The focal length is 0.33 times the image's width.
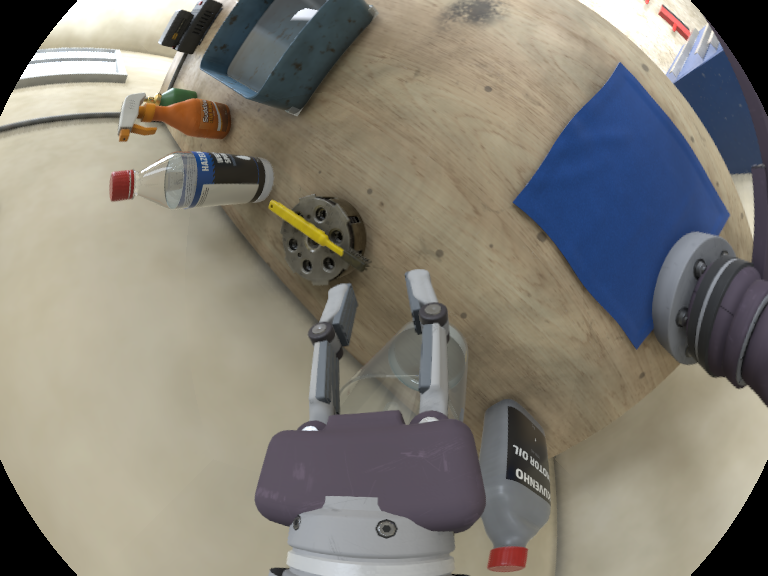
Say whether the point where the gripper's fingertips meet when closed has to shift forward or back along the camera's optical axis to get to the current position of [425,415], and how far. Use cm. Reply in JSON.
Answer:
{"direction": "back", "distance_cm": 6.7}

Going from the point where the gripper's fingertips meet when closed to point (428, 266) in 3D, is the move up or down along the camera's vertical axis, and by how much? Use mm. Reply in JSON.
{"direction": "up", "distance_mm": 34}

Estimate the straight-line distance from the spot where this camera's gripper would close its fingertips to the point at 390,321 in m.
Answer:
0.215

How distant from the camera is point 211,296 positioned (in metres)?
0.291

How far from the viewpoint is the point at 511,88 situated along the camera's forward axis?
0.198 metres

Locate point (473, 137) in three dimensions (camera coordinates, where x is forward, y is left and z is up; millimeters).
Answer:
(235, -99, 167)

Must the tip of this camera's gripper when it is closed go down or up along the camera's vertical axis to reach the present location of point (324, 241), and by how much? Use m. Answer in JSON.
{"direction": "up", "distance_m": 0.061}

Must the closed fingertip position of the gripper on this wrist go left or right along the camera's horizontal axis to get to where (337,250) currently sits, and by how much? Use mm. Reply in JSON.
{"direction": "left", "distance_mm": 49}

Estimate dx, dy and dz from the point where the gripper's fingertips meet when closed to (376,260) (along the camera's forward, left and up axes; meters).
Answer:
(0.194, 0.008, 0.044)

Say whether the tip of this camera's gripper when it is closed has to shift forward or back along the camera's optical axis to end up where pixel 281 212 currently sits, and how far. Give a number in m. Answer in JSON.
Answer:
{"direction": "forward", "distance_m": 0.164}

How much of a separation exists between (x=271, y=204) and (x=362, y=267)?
0.507ft

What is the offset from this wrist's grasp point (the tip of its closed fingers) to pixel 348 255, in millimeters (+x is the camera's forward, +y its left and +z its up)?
(142, 36, 44)

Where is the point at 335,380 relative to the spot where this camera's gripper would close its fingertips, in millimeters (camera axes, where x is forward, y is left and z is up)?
(-37, 17, -27)

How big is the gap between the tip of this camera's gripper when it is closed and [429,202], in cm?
19.0

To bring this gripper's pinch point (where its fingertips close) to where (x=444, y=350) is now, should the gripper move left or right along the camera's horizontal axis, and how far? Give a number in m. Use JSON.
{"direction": "right", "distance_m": 0.024}

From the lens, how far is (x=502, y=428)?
25.3 cm

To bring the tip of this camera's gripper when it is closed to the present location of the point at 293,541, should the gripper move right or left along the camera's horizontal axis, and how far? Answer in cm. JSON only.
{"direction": "left", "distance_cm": 1.7}

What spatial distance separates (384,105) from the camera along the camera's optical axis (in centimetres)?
25.8
